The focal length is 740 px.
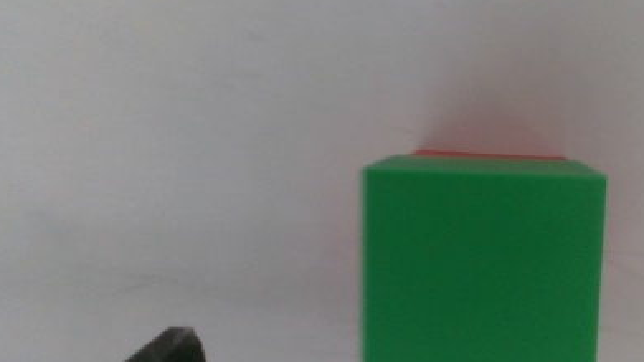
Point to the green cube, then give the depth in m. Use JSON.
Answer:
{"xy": [481, 278], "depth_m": 0.140}

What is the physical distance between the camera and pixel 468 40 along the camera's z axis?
0.760 feet

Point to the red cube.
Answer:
[489, 164]

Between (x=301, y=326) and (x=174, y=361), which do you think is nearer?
(x=174, y=361)

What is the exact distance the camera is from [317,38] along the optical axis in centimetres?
24.0

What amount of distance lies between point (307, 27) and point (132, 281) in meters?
0.104

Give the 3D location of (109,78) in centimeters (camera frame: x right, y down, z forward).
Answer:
(-7.0, -3.4, 25.4)

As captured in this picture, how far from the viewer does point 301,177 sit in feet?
0.806

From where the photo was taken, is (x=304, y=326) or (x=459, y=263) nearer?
(x=459, y=263)

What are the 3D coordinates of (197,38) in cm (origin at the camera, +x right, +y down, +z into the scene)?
(-4.0, -4.6, 24.7)

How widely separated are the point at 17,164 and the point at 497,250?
185 millimetres

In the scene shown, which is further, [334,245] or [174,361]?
[334,245]

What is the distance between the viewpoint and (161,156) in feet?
0.831

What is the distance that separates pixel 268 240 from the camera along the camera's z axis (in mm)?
250

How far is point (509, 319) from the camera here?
0.139m

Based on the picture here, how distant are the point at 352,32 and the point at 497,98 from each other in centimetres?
5.1

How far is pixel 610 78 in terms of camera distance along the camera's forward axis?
22.5 centimetres

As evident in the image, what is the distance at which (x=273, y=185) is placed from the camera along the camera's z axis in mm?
248
